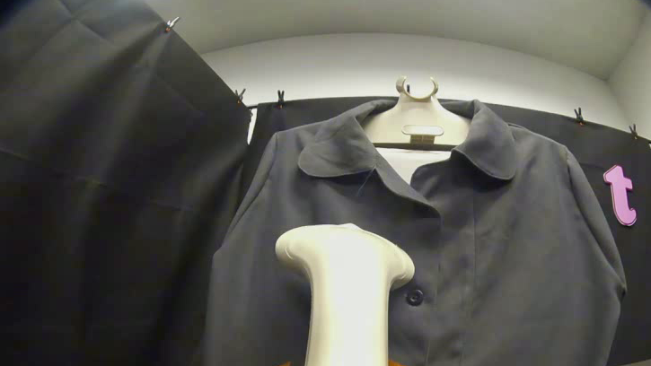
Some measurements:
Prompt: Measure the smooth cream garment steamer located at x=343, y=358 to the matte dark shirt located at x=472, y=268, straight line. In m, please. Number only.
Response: 0.210

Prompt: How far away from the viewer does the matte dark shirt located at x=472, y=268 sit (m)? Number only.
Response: 0.247

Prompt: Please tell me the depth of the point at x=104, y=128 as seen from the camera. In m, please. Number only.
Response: 0.599

